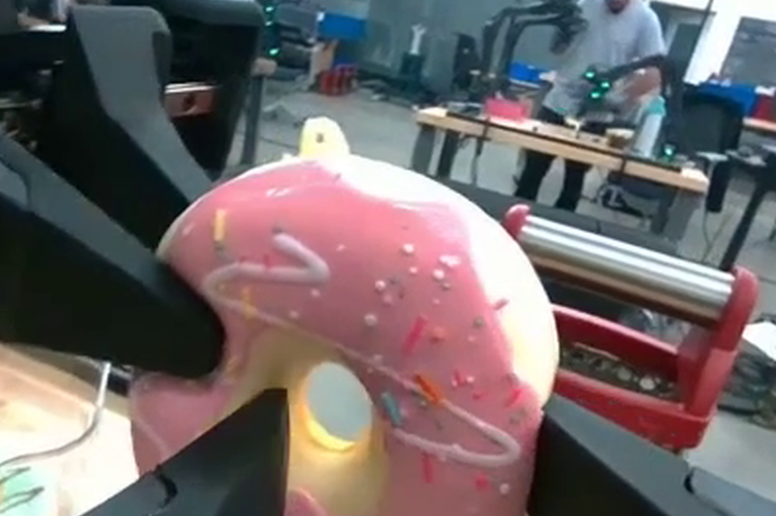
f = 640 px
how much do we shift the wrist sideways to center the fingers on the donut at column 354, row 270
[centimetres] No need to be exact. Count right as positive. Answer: -1
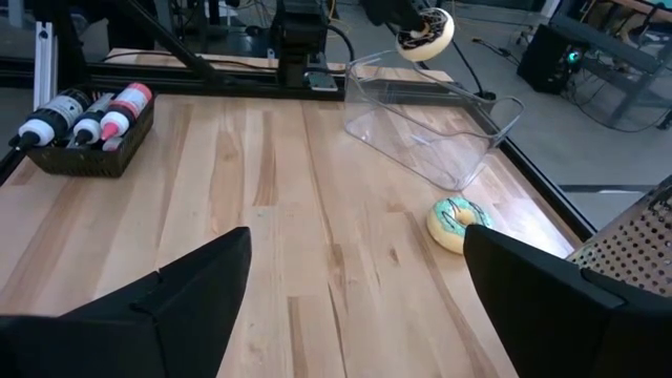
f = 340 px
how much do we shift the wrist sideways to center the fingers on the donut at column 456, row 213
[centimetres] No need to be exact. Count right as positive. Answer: 14
